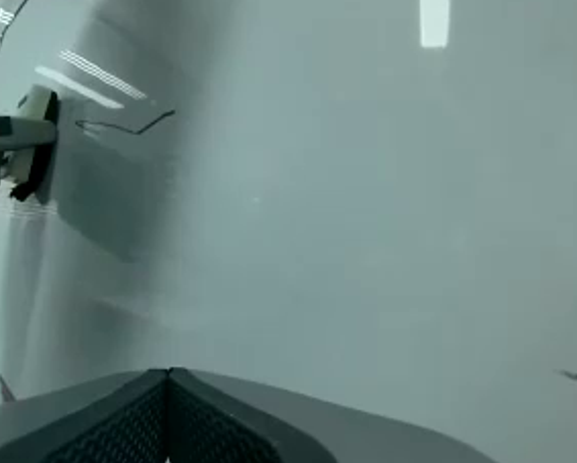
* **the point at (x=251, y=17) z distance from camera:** 0.162 m
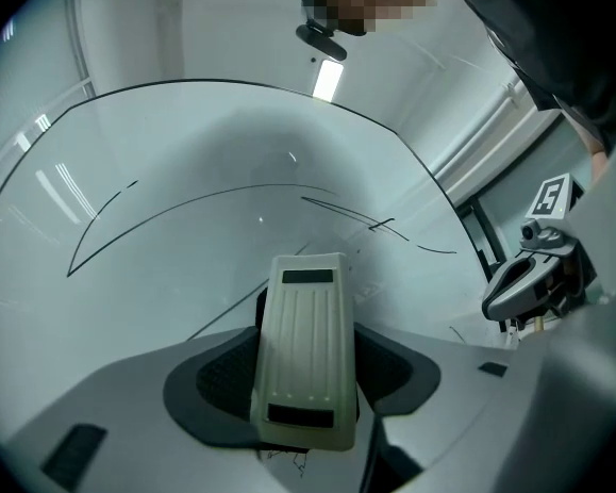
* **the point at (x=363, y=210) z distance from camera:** 0.217 m
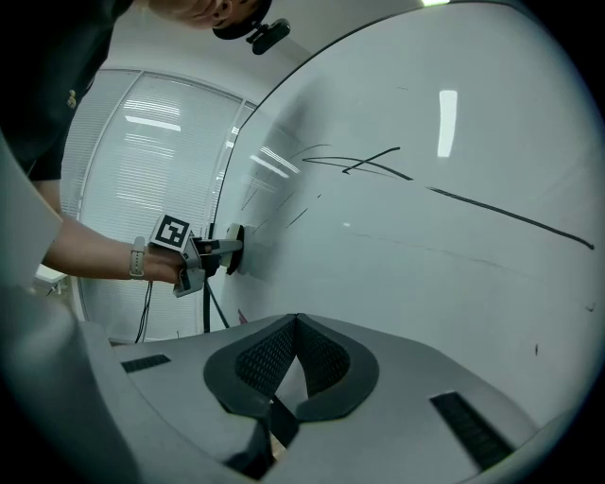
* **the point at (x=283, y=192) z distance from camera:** 0.243 m
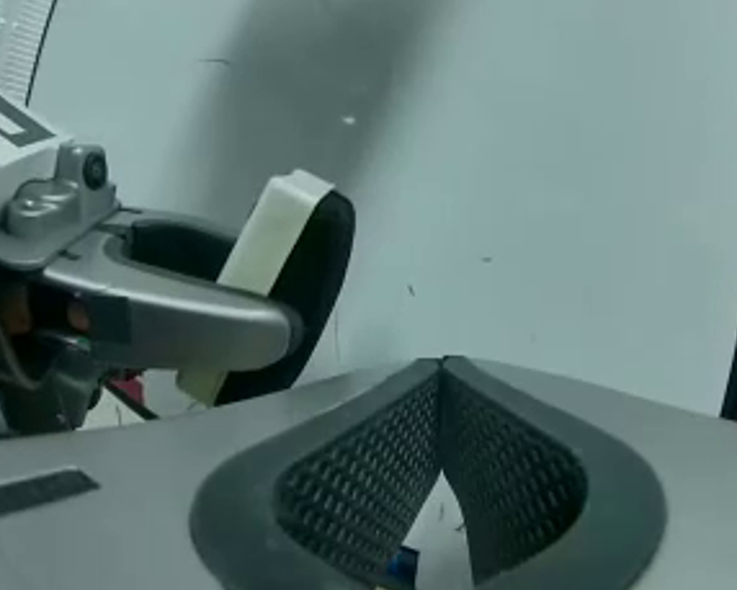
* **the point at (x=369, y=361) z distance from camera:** 0.364 m
